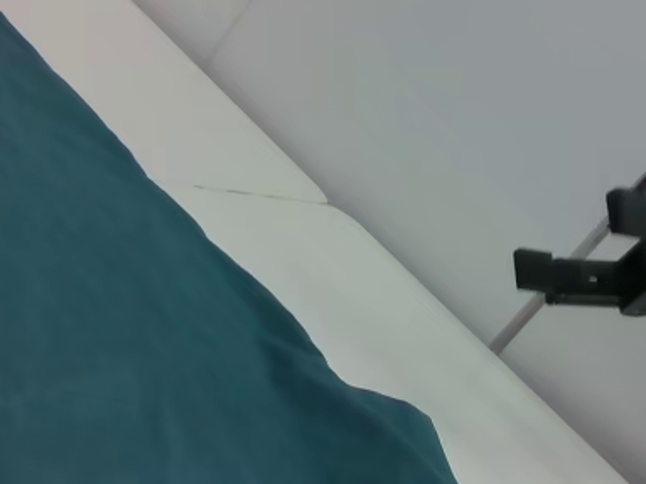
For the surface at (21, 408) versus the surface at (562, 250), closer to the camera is the surface at (21, 408).
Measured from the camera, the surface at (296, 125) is 91.7 cm away.
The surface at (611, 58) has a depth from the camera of 79.0 cm.
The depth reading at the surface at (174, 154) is 70.8 cm.
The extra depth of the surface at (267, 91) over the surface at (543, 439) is 19.7 cm.
